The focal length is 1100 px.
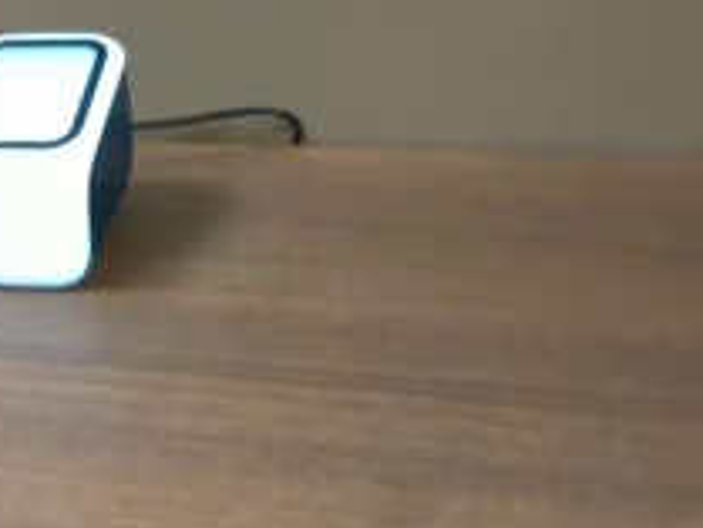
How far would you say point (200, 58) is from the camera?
632 millimetres

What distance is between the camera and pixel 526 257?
0.531 meters

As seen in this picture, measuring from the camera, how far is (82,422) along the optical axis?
422 millimetres

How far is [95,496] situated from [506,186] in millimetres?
299

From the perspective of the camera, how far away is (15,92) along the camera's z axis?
522 mm

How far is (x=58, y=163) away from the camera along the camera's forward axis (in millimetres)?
488

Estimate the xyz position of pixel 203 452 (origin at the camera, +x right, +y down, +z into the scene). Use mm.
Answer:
(-55, 69, 406)

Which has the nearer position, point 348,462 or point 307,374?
point 348,462

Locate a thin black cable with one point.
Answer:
(257,112)

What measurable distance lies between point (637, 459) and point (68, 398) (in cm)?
21.5

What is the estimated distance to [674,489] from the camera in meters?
0.392

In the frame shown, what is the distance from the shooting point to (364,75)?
0.628 meters

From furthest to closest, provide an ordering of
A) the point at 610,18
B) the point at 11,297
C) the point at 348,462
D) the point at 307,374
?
1. the point at 610,18
2. the point at 11,297
3. the point at 307,374
4. the point at 348,462

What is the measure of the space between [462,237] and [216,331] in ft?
0.459

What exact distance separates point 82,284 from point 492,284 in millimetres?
191

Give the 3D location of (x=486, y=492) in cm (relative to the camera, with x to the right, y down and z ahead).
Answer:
(4.4, 7.7, 39.0)

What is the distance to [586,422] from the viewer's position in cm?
42.4

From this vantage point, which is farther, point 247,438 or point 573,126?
point 573,126
